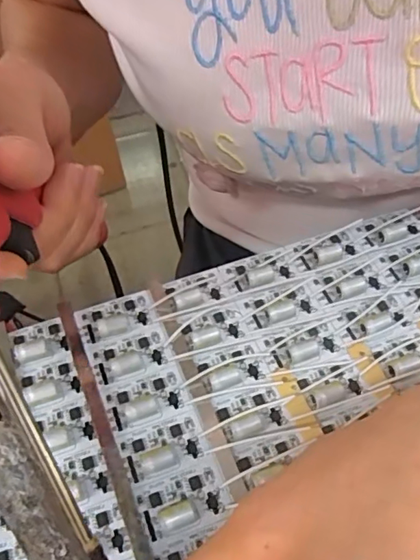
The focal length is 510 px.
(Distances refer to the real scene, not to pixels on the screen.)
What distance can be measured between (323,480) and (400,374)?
102 millimetres

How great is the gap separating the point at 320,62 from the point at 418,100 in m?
0.04

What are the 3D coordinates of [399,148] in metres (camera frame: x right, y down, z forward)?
(0.081, -0.052, 0.220)

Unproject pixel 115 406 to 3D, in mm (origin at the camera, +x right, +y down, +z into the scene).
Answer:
(-37, 54, 202)

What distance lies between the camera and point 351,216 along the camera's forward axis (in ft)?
1.03

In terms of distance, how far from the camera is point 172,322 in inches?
8.93

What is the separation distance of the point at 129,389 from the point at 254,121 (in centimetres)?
12.5

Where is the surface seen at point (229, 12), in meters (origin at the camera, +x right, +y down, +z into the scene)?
(0.009, -0.098, 0.212)

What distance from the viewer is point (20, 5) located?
364mm

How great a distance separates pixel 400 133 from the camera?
0.21 meters

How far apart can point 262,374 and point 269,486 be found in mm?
91

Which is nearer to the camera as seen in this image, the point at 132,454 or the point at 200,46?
the point at 132,454

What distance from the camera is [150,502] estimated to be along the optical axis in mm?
174

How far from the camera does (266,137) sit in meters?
0.23

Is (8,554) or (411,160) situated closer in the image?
(8,554)

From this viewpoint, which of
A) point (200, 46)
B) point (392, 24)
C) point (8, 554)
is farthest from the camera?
point (200, 46)

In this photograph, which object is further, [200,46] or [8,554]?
[200,46]

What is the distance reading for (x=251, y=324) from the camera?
22.4 centimetres

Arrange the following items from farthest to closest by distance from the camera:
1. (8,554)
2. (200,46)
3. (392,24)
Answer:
1. (200,46)
2. (392,24)
3. (8,554)

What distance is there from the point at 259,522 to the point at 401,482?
0.116 ft

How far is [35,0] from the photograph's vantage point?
1.192ft

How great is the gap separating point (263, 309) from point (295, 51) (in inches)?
4.00

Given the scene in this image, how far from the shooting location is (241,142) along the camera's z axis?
238 mm
